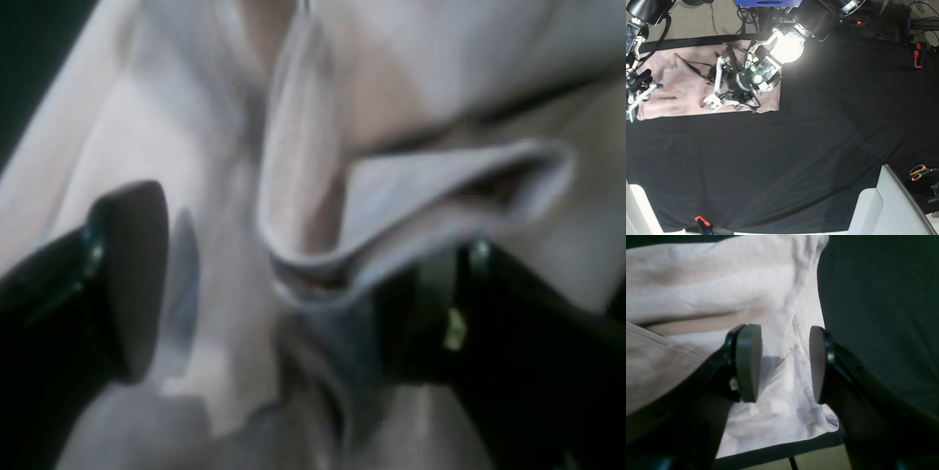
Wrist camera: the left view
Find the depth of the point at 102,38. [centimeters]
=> 13.3 cm
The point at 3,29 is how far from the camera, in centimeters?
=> 13.2 cm
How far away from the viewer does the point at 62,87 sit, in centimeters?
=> 13.4 cm
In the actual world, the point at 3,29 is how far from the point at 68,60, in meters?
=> 0.021 m
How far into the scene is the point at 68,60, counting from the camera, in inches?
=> 5.3 in
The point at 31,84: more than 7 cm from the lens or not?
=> yes
